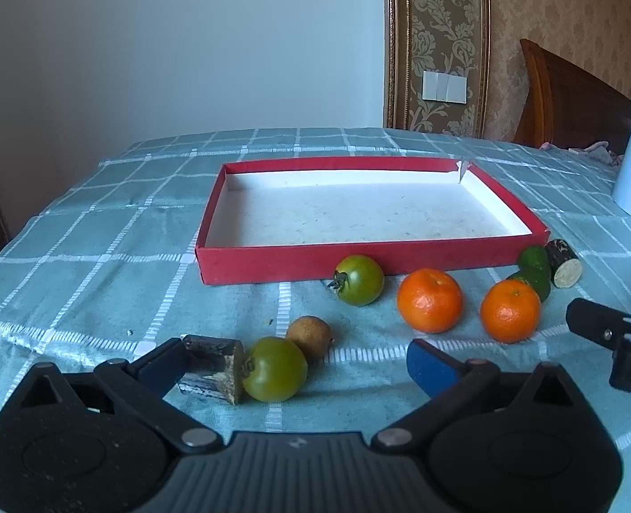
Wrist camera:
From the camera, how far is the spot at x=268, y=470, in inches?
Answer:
Roughly 2.0in.
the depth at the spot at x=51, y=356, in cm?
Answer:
Roughly 17.5cm from the viewpoint.
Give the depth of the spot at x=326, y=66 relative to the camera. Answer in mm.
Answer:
Looks like 835mm.
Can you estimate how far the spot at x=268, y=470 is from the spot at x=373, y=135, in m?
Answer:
That's roughly 0.674m.
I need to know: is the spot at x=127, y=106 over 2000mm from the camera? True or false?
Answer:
false
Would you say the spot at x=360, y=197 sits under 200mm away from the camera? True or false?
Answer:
false
